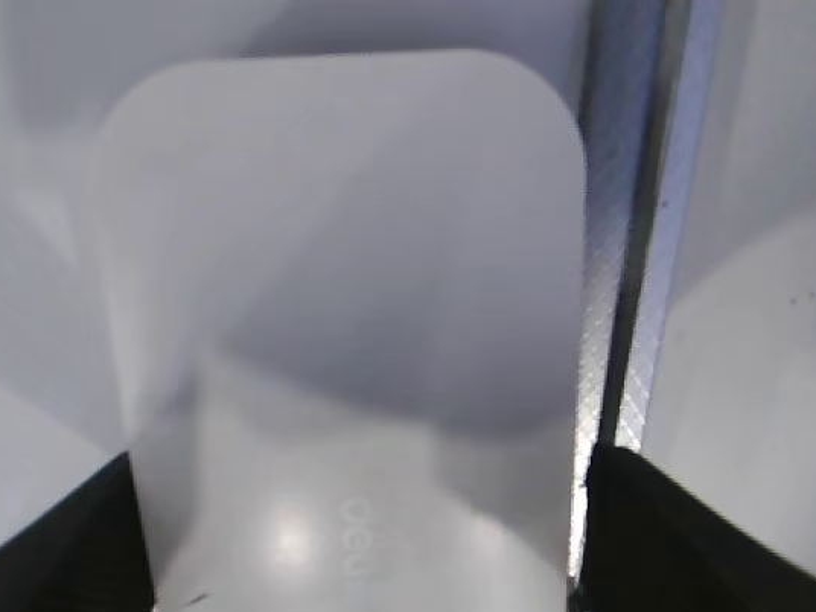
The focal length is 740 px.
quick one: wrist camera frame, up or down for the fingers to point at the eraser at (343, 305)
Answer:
up
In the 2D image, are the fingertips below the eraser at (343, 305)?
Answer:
yes
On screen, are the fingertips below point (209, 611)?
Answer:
no
